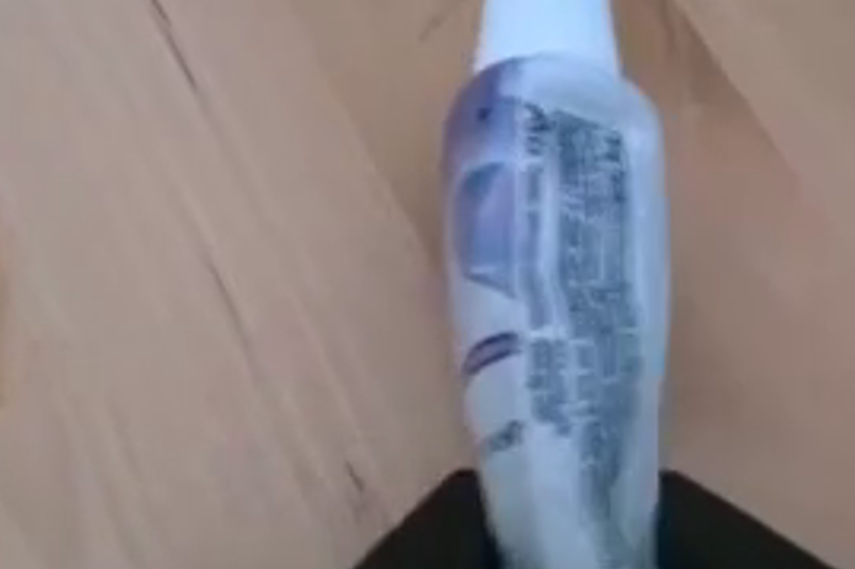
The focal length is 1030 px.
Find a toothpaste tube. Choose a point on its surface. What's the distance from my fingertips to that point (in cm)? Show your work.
Where the fingertips would meet: at (571, 527), depth: about 11.0 cm
Toothpaste tube: at (554, 163), depth: about 9.7 cm
Ahead = object depth - fingertip depth = 9.7 - 11.0 = -1.3 cm
Right of the fingertips: about -0.3 cm
Down from the fingertips: about -3.6 cm
Straight-line distance = sqrt(ahead^2 + right^2 + down^2) = sqrt((-1.3)^2 + (-0.3)^2 + (-3.6)^2) = 3.8 cm
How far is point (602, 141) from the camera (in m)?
0.100
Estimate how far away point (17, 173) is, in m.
0.128
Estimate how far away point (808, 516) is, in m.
0.114
